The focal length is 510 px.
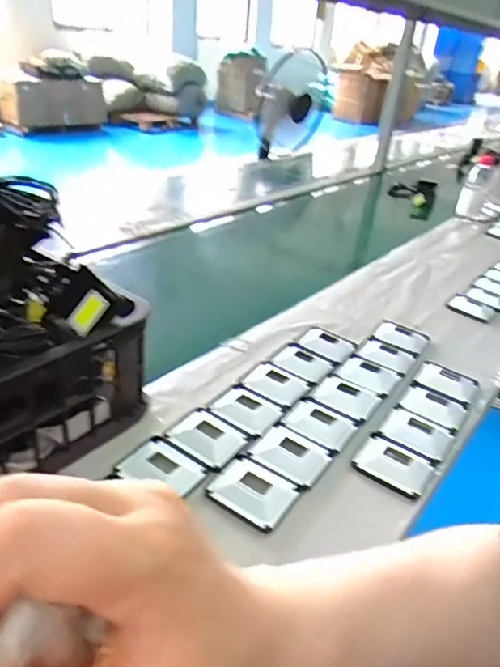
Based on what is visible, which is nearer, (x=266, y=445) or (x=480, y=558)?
(x=480, y=558)

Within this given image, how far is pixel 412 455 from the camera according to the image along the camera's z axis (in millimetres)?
584

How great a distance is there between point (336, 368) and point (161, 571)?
0.612m

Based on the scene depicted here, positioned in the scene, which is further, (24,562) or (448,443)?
(448,443)

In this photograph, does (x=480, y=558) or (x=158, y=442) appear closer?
(x=480, y=558)

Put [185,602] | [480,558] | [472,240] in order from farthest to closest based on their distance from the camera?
[472,240] > [480,558] > [185,602]

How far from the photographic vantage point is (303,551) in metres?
0.474

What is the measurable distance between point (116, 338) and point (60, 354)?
0.067 meters

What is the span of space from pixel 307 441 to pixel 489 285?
730 millimetres

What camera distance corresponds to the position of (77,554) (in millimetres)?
124

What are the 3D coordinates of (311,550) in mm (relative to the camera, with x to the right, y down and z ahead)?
(58, 204, 478)

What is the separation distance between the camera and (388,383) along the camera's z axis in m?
0.706

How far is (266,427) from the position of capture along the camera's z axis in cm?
59.5

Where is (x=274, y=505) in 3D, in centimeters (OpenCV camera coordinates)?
(2.4, 16.8, 49.6)

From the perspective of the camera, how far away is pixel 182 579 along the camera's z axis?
140mm

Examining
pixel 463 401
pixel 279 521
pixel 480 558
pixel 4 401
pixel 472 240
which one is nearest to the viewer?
pixel 480 558

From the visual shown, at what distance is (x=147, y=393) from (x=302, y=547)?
261 millimetres

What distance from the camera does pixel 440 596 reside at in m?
0.248

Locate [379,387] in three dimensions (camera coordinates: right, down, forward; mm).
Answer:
(176, 73, 694)

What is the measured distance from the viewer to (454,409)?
2.224 ft

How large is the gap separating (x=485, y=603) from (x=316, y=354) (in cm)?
50.2

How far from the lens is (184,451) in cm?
54.7

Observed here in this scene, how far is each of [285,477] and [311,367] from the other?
21.5cm
